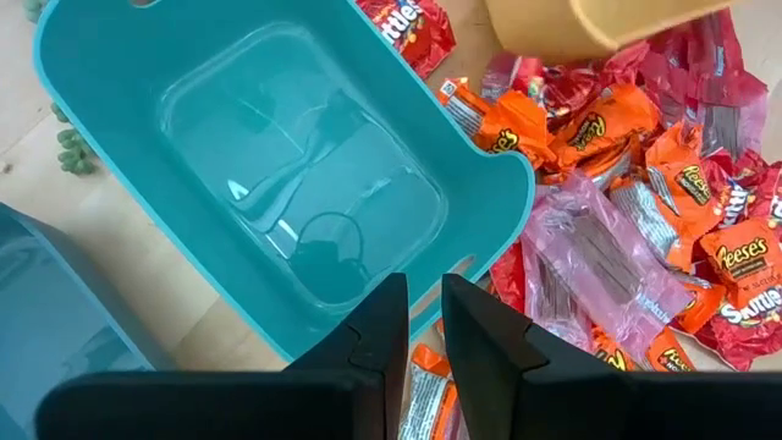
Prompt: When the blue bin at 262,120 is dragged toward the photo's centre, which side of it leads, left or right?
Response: right

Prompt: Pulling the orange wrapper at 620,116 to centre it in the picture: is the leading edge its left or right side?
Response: left

